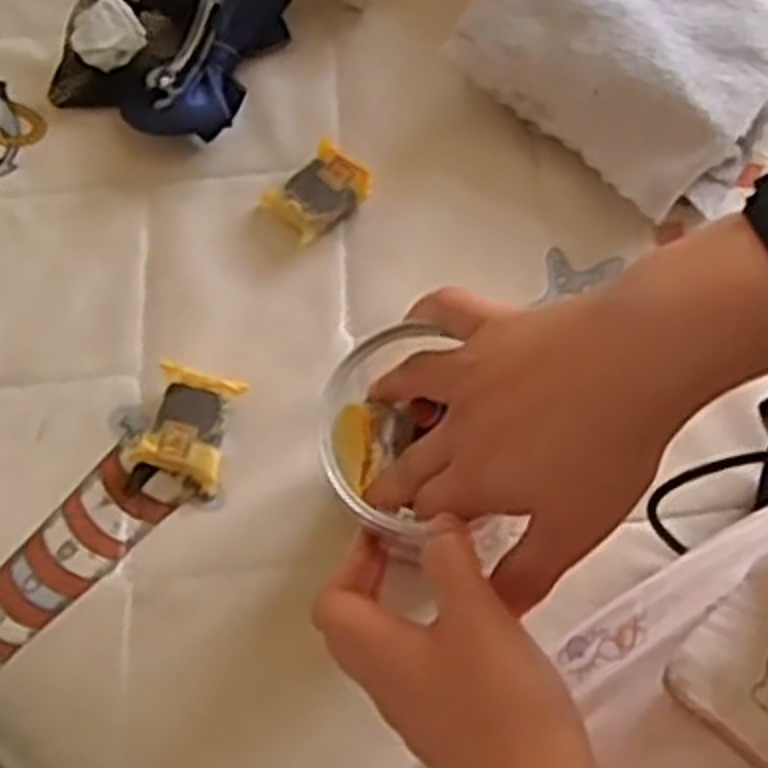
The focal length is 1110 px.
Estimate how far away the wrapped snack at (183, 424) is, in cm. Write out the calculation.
Opposite edges: (223, 377), (190, 496)
Real size ≈ 5.9 cm
Size in the image = sqrt((223 - 190)^2 + (496 - 377)^2) = 123 px
Distance = focal length * real size / size in the image = 1110 * 5.9 / 123 = 53.2 cm
